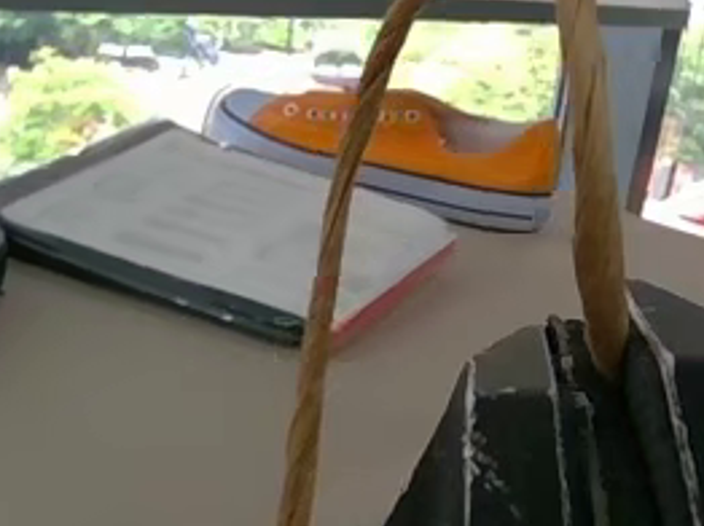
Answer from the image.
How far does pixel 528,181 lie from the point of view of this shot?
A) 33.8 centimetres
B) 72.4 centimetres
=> B
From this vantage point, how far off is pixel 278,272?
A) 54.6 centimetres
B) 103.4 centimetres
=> A
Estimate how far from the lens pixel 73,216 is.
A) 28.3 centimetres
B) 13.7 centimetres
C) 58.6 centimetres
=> C
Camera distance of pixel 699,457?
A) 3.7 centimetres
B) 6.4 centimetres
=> B
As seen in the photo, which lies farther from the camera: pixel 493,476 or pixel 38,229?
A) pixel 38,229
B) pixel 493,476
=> A
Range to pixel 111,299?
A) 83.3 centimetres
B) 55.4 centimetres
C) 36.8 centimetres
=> B
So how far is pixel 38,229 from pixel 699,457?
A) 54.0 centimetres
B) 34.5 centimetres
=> A
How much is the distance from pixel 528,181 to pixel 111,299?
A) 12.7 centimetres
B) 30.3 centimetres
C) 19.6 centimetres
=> B
